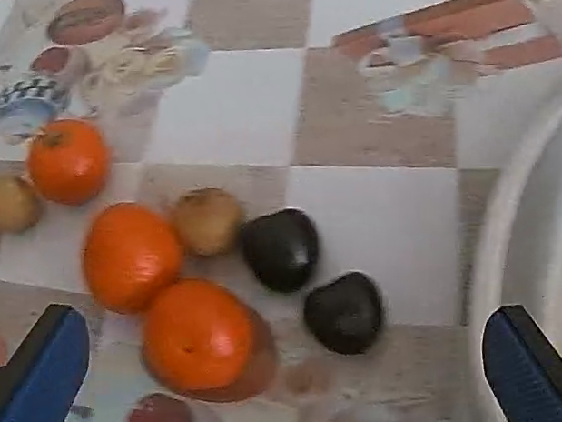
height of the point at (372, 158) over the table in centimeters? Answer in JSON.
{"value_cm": 0.0}
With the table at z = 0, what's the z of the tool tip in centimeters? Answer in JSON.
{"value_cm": 6.3}
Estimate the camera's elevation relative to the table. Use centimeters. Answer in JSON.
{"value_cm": 19.1}
